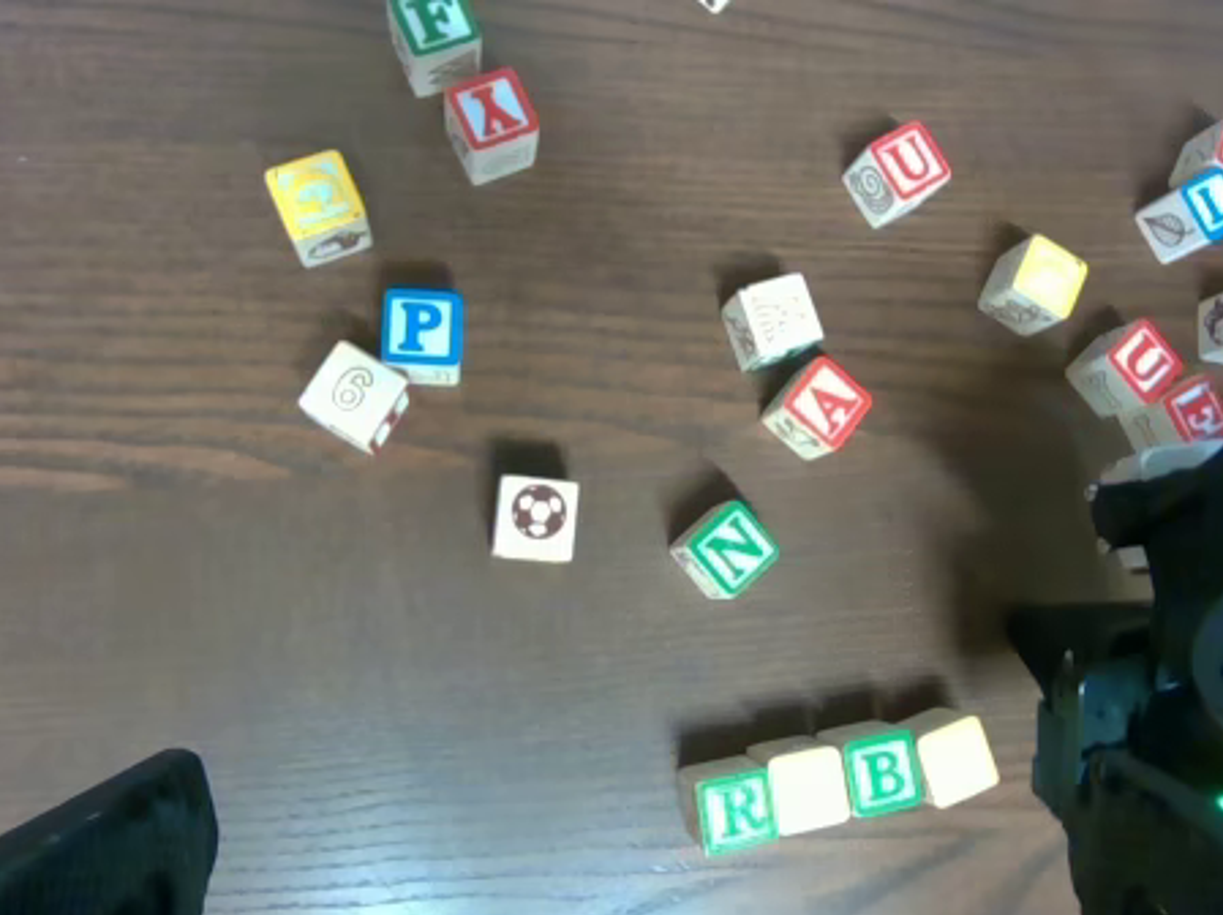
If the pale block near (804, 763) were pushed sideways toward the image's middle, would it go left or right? Left.
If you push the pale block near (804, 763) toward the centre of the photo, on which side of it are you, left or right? Right.
